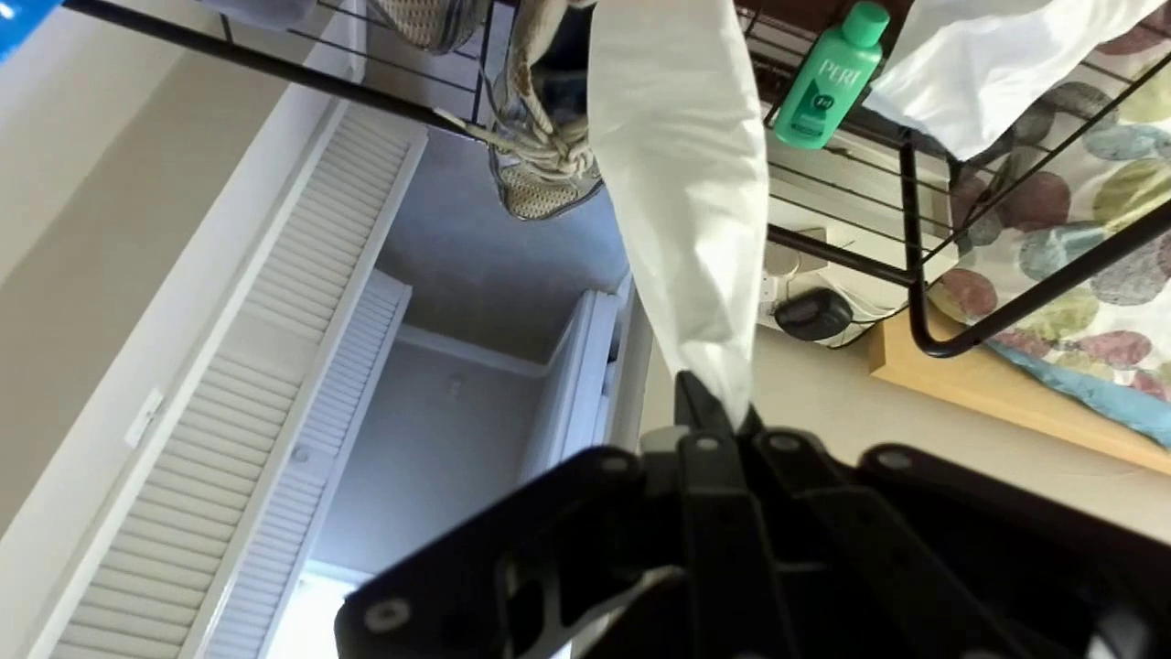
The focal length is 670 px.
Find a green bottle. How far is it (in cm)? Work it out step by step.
Location: (828, 84)
Edge pixels: (806, 57), (861, 93)
Size in the image = √((861 - 806)² + (93 - 57)²) = 66 px
Actual size ≈ 4.2 cm
Distance from the camera = focal length × actual size / size in the image = 670 × 4.2 / 66 = 42.6 cm
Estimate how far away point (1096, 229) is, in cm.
116.8
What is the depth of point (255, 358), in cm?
156.2
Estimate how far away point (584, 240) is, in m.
2.453
